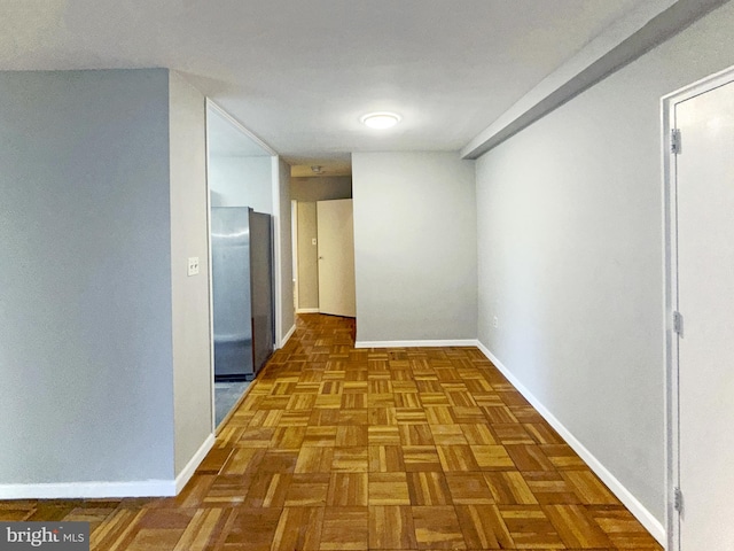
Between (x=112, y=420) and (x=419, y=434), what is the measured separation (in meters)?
1.80

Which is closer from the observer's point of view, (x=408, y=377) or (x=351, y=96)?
(x=351, y=96)

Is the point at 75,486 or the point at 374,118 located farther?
the point at 374,118

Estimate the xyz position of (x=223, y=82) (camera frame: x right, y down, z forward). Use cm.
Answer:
(-82, -110, 256)

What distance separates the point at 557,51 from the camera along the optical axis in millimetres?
2246

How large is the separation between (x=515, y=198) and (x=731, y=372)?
2.46m

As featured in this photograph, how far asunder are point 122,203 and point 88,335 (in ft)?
2.29

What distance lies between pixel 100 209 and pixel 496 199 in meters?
3.33

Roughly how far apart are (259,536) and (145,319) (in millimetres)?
1190

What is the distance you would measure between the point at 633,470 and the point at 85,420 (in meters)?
2.69

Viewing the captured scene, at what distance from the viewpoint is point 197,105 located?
270cm

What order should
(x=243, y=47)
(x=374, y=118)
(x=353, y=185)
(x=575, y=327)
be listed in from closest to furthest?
1. (x=243, y=47)
2. (x=575, y=327)
3. (x=374, y=118)
4. (x=353, y=185)

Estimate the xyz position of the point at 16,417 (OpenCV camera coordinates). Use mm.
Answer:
(-1799, 727, 2307)

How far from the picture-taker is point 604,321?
2.34 meters

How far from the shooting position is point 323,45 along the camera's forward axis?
2109mm

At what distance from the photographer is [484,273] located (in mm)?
4832

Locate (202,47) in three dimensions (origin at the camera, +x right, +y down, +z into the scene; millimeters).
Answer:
(-764, -1057, 2086)

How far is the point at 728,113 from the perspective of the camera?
1.48 meters

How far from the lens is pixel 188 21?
184 centimetres

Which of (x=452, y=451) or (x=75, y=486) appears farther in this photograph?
(x=452, y=451)

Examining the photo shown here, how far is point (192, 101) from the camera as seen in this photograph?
2.61 m

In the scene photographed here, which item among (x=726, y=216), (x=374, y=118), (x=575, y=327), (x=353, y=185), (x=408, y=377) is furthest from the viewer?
(x=353, y=185)

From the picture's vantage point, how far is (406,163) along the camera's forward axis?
5.03 metres
